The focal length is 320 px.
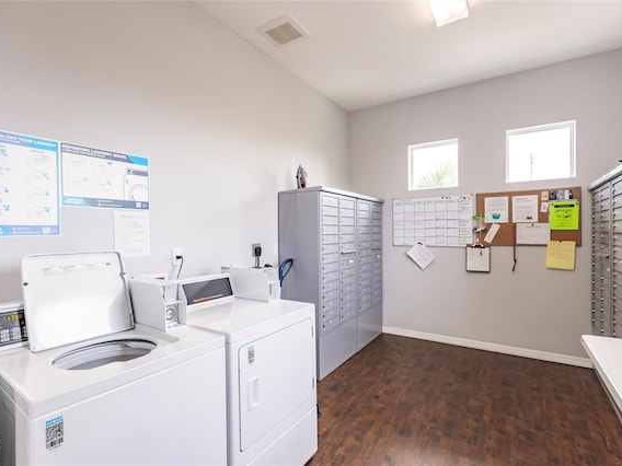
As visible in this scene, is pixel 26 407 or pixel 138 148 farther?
pixel 138 148

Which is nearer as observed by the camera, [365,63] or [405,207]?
[365,63]

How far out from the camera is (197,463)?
4.27 feet

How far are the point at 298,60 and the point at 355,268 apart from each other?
2170mm

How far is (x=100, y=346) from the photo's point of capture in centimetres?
152

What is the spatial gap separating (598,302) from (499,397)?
1.27 metres

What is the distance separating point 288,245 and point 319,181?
1060mm

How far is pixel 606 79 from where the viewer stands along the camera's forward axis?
2.84 metres

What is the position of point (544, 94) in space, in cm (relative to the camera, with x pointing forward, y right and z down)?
(311, 238, -141)

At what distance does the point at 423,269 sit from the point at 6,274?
3588 millimetres

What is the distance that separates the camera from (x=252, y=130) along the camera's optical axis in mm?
2850

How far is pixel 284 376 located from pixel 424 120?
11.0 ft

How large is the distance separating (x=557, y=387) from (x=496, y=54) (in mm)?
3024

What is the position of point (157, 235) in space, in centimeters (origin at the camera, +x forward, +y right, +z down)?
(212, -100, 2)

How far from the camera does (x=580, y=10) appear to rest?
2.29 meters

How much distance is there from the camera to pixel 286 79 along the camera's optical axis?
325 centimetres

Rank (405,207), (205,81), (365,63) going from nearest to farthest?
(205,81) → (365,63) → (405,207)

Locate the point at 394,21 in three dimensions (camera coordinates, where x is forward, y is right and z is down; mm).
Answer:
(2470, 664, -1667)

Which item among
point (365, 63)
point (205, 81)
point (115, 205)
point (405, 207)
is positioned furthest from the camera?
point (405, 207)

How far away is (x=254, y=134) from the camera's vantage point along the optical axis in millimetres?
2871

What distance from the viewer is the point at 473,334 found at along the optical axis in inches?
138

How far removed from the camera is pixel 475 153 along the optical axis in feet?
11.4
